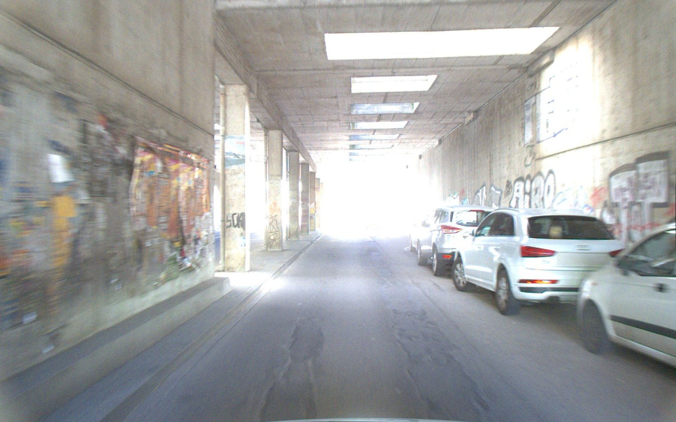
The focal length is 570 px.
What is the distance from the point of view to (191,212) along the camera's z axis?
8.30 metres

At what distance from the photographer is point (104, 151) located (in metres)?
5.31

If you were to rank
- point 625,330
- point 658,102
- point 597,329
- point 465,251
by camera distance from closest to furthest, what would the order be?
point 625,330 < point 597,329 < point 658,102 < point 465,251

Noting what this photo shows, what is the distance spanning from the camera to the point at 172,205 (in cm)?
743

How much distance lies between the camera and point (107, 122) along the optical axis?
17.7 feet

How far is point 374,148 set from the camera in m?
32.4

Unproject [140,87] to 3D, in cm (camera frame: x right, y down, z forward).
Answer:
(-223, -126, 625)

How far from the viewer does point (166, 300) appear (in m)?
7.13

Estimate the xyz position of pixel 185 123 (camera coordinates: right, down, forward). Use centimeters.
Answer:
(-222, -113, 802)

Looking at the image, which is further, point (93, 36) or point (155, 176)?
point (155, 176)

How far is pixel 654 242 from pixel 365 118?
1681 centimetres

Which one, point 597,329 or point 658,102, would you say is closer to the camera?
point 597,329

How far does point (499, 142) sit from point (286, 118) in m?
7.93

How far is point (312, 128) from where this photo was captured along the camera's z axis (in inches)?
953

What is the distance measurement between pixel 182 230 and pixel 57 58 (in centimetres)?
366

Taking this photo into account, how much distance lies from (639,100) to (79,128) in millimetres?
8626

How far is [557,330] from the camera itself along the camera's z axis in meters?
7.56

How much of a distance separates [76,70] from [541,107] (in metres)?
11.9

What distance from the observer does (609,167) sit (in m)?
10.5

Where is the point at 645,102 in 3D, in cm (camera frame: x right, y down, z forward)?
(495, -164, 931)

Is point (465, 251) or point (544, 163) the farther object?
point (544, 163)

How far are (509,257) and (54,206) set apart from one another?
6284 millimetres

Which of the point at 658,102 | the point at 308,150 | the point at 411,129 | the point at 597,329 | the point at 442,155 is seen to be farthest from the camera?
the point at 308,150
